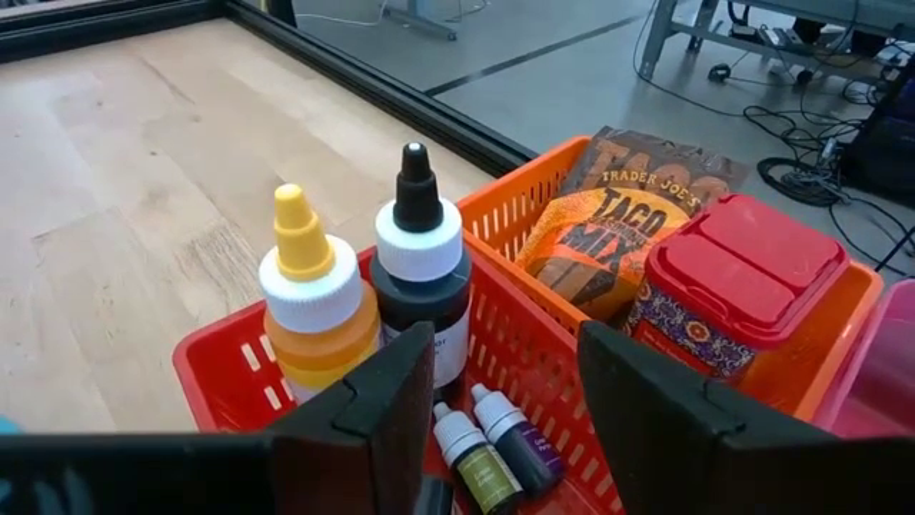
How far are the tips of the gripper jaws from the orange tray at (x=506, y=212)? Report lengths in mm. 132 mm
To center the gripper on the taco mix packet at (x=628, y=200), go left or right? right
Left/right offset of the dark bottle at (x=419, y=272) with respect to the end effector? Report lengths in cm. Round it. left: 2 cm
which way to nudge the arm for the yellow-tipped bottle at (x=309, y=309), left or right left
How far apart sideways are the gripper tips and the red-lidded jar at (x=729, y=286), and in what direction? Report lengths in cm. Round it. right: 7 cm
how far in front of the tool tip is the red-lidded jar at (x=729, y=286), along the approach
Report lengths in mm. 36 mm
